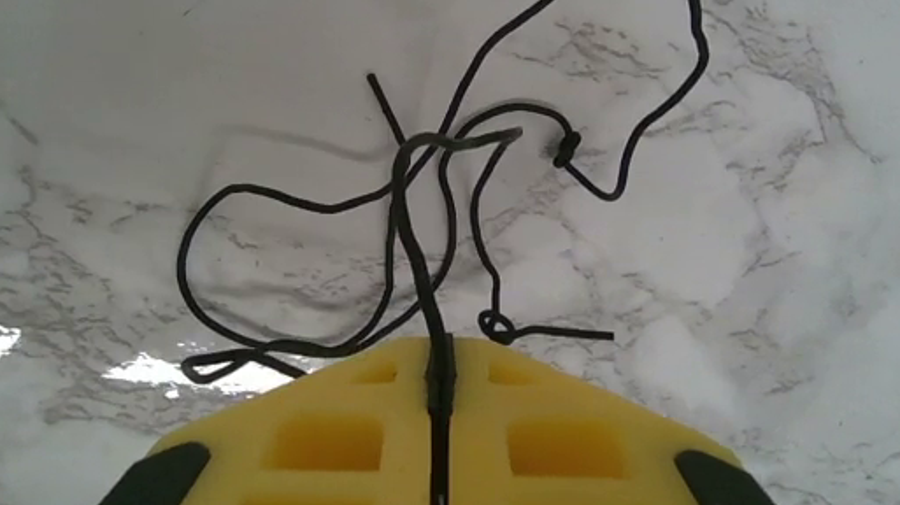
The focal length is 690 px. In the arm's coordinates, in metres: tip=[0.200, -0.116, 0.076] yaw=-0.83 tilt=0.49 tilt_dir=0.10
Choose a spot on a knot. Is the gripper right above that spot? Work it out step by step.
Knot: pixel (495, 321)
Where the gripper would land: (358, 258)
Offset right in the picture ≈ 0.034 m
Offset up in the picture ≈ -0.019 m
Picture right, in the arm's axes = (cos(yaw), sin(yaw)) = (cos(-0.83), sin(-0.83)) = (0.675, -0.738)
Picture up, in the arm's axes = (-sin(yaw), cos(yaw)) = (0.738, 0.675)
Move = offset right × picture right + offset up × picture up = 0.034 × (0.675, -0.738) + (-0.019) × (0.738, 0.675) = (0.009, -0.038) m
Goal = tip + move = (0.200, -0.116) + (0.009, -0.038) = (0.209, -0.154) m
Distance to move = √(0.009² + (-0.038)²) = 0.039 m
Lined up (within 0.02 m)? 0.039 ≥ 0.02, so no
